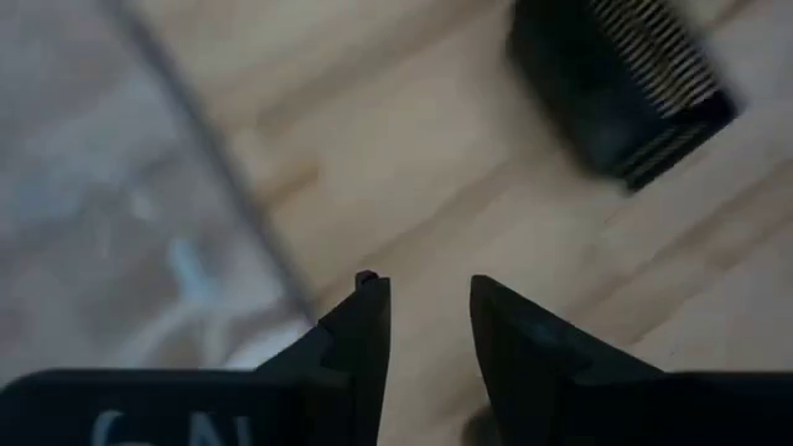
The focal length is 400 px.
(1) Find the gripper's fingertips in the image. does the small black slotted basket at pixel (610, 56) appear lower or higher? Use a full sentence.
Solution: The small black slotted basket at pixel (610, 56) is higher in the image.
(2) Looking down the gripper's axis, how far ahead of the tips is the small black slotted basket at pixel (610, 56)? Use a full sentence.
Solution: The forward offset of the small black slotted basket from the gripper's fingertips along the gripper's pointing direction is 8.5in.
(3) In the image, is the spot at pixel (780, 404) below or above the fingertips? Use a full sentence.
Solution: The spot at pixel (780, 404) appears below the fingertips in the image.
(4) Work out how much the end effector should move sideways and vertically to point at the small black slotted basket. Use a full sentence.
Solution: You point straight at the small black slotted basket after moving 5.5in to the right and 2.9in up.
